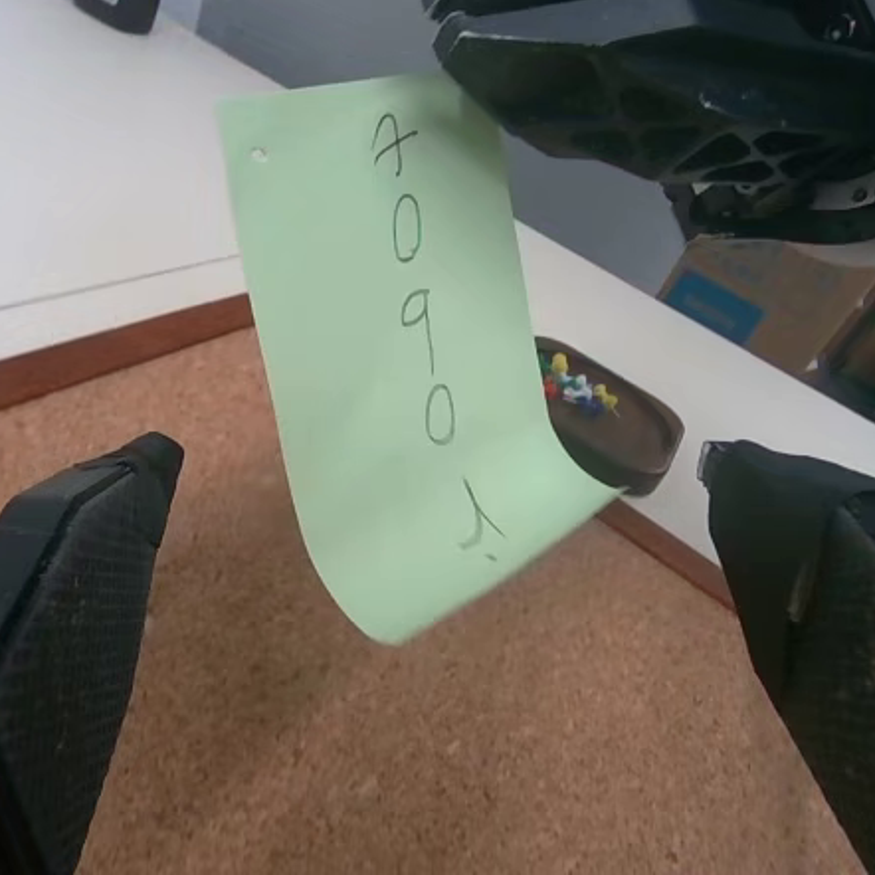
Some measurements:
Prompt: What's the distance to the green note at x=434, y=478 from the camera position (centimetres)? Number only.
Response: 12.8

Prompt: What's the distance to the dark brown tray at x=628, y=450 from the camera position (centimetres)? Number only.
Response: 34.7

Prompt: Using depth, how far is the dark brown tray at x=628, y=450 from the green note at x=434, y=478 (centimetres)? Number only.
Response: 24.3

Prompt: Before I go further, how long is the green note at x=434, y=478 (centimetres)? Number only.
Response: 8.3

